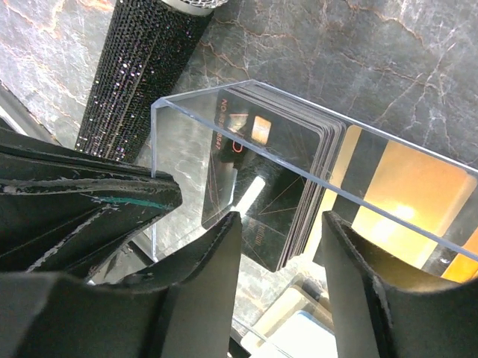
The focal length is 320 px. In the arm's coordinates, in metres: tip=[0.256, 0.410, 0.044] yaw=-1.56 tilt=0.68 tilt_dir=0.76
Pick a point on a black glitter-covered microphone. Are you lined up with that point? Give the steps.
Black glitter-covered microphone: at (157, 27)
Where the gripper would land if lowered straight down: (289, 210)
Error right in the picture ≈ -0.059 m
Error up in the picture ≈ 0.082 m
Picture right, in the arm's axes = (cos(yaw), sin(yaw)) = (cos(-1.56), sin(-1.56)) = (0.011, -1.000)
Picture up, in the arm's axes = (-sin(yaw), cos(yaw)) = (1.000, 0.011)
Move = error right * picture right + error up * picture up = -0.059 * (0.011, -1.000) + 0.082 * (1.000, 0.011) = (0.081, 0.060) m
Target = tip + move = (0.256, 0.410) + (0.081, 0.060) = (0.337, 0.470) m
Distance to move = sqrt(0.081^2 + 0.060^2) = 0.101 m
Lined up (within 0.02 m)? 0.101 >= 0.02, so no
